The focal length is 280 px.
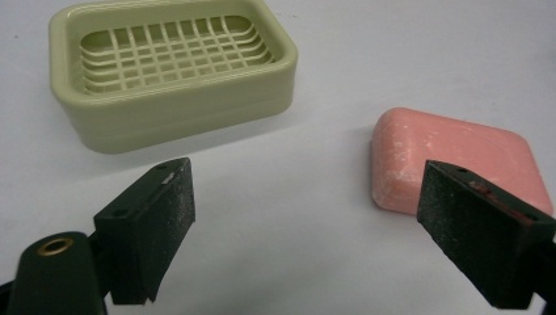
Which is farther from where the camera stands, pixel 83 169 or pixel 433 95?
pixel 433 95

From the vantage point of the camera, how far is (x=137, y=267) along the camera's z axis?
0.203 ft

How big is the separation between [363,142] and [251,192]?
7.5 centimetres

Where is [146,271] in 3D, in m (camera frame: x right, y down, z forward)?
(-0.029, 0.026, 0.064)

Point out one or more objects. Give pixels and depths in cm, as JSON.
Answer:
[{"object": "pale green soap dish", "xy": [171, 72], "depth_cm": 16.0}]

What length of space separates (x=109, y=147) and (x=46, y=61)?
89 mm

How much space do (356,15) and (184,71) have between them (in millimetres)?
174

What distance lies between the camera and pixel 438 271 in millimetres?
131

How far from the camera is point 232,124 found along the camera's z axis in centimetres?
16.4

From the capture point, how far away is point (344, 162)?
16.0 centimetres

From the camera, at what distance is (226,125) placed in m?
0.16

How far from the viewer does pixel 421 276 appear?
5.07 inches

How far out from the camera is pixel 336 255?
12.9 cm

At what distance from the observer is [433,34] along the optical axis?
25.3 cm

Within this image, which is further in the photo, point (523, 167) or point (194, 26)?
point (194, 26)

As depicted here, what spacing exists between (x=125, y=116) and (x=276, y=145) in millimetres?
77

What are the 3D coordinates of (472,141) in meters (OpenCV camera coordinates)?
(0.096, -0.008, 0.138)

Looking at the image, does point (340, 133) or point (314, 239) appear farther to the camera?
point (340, 133)
